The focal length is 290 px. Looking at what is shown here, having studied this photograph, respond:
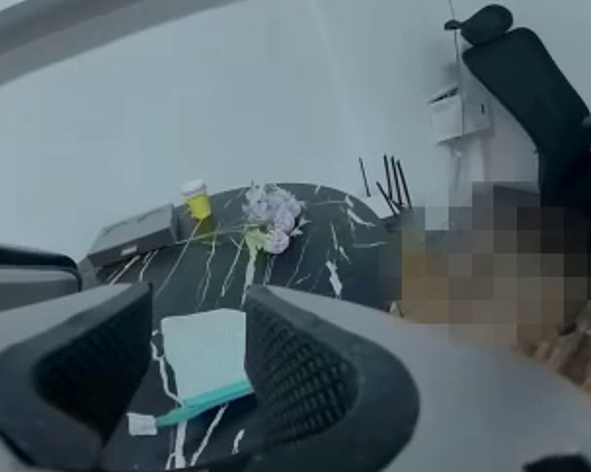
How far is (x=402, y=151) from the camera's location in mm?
1285

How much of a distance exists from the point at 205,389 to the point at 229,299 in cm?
19.7

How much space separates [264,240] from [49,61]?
2.702 ft

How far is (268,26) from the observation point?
874 millimetres

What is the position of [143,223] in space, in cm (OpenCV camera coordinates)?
(-41.2, -1.9, 74.6)

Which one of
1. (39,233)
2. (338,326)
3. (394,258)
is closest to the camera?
(338,326)

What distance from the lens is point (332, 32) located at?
0.983m

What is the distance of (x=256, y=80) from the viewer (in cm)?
92.3

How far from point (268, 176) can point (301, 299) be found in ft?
3.269

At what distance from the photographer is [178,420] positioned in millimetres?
293

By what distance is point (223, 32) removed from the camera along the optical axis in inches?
31.59

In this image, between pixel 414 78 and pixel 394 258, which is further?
pixel 414 78

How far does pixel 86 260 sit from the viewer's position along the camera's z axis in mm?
713

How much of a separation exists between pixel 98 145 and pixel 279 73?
686mm

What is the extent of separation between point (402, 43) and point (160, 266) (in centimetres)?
125.0

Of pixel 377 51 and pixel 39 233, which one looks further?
pixel 377 51

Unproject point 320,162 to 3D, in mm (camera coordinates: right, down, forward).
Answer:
(107, -283, 1170)

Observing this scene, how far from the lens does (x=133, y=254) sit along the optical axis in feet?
2.219

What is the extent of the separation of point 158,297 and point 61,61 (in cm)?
75.8

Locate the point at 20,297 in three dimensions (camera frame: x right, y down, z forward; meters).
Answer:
(-0.151, 0.048, 0.127)

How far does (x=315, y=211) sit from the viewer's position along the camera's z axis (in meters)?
0.678

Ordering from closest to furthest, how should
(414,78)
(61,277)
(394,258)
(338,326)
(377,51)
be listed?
(338,326) → (61,277) → (394,258) → (377,51) → (414,78)

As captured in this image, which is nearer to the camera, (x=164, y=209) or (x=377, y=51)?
(x=164, y=209)
